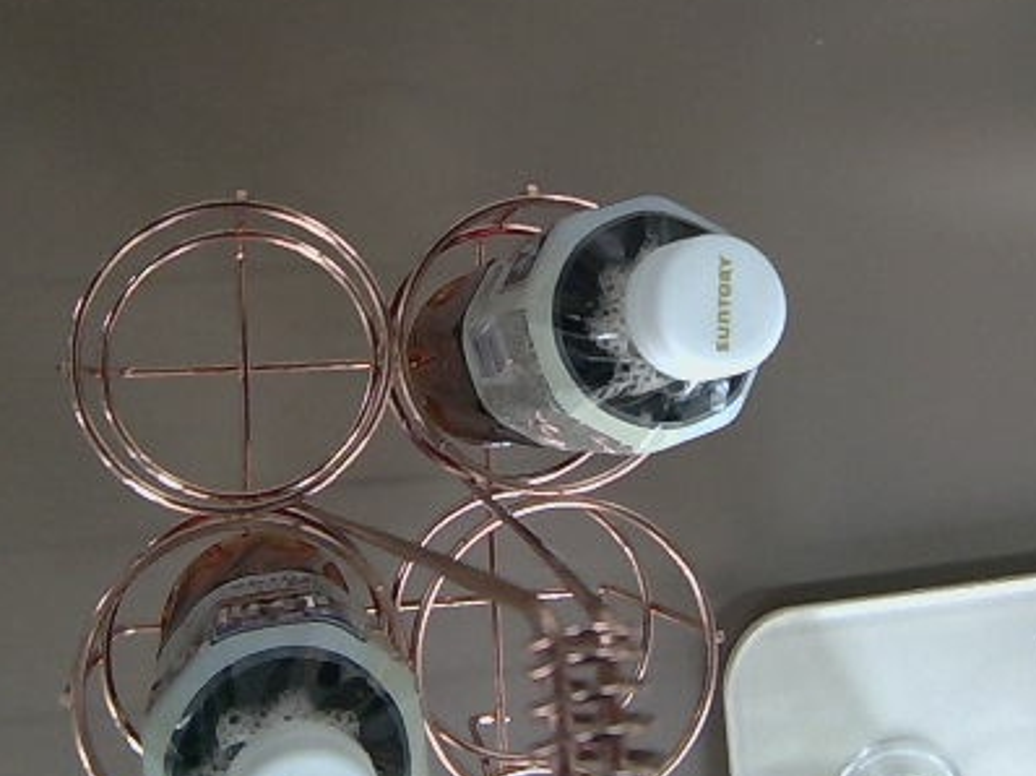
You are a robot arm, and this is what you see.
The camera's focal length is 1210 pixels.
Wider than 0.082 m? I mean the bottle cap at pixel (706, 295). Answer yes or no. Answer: No
